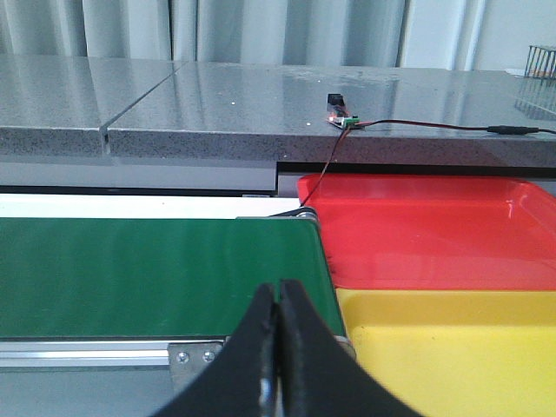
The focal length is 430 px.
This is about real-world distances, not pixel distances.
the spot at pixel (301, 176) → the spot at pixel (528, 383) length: 35.7 centimetres
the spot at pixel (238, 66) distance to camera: 105.1 centimetres
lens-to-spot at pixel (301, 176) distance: 59.6 centimetres
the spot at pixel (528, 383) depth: 31.9 centimetres
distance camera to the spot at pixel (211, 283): 31.0 centimetres
